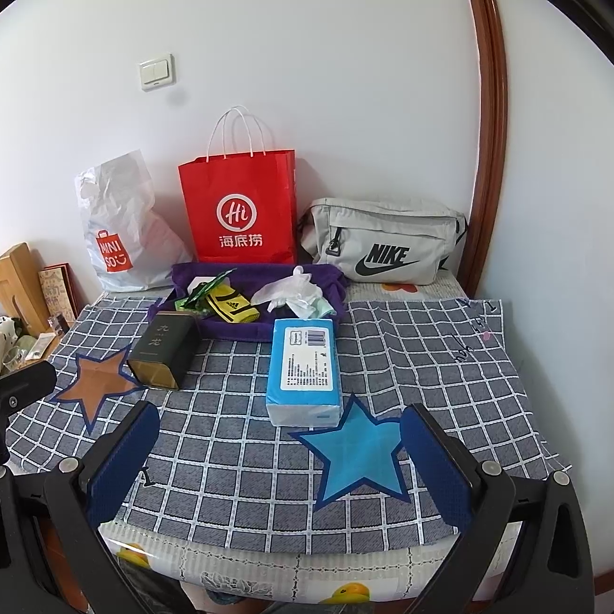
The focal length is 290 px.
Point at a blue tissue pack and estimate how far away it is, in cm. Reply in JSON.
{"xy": [304, 374], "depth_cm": 36.4}
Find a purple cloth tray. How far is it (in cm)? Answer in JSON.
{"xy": [246, 278], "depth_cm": 64.0}
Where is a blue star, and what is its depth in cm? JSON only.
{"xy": [357, 455], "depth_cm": 32.4}
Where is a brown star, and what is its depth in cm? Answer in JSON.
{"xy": [99, 380], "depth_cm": 43.2}
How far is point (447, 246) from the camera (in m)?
0.565
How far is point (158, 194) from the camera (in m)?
0.665
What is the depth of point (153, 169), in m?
0.620
